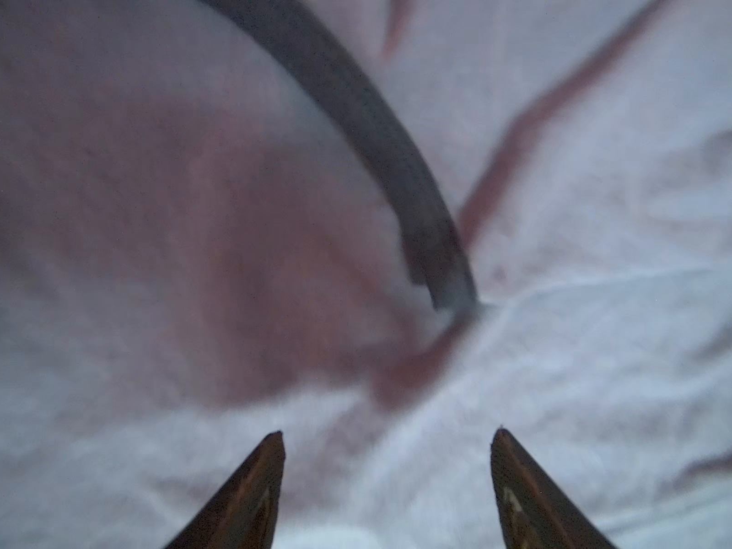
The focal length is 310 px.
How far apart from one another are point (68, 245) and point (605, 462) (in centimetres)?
24.4

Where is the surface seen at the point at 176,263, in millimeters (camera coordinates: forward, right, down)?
(117, -68, -4)

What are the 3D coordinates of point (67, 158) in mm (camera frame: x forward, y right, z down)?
(108, -98, -36)

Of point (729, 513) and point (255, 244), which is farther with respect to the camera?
point (729, 513)

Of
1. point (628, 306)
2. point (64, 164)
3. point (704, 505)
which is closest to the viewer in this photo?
point (64, 164)

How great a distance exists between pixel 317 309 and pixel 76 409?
0.310ft

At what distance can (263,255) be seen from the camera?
0.389 ft

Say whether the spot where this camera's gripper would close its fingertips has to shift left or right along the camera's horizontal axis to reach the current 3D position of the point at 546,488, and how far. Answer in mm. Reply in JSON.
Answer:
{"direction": "right", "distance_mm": 34}

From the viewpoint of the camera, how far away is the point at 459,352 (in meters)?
0.129

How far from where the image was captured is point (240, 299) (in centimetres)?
12.1

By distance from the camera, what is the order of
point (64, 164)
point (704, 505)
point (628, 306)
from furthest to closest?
point (704, 505) → point (628, 306) → point (64, 164)

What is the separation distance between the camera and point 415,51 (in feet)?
0.356

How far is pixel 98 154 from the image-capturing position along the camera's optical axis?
109 mm

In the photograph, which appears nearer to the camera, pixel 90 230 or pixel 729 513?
pixel 90 230

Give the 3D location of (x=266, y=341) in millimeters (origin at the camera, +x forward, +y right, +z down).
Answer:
(124, -38, 25)

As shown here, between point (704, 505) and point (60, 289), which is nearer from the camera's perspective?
point (60, 289)

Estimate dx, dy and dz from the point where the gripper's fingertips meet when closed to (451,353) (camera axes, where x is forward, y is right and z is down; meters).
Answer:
(0.033, 0.030, -0.018)

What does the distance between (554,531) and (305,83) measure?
135 millimetres

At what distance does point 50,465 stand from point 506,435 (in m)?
0.165

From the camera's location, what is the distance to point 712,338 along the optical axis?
0.138 metres

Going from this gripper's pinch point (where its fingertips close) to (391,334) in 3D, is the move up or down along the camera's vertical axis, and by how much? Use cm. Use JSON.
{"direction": "up", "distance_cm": 2.6}

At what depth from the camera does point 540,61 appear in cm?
11.1

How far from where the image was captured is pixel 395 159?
11.4cm

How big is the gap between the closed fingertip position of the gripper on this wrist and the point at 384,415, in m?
0.038

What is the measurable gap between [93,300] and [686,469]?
0.935 ft

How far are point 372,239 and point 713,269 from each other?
0.160m

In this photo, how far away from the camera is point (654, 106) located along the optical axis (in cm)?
11.7
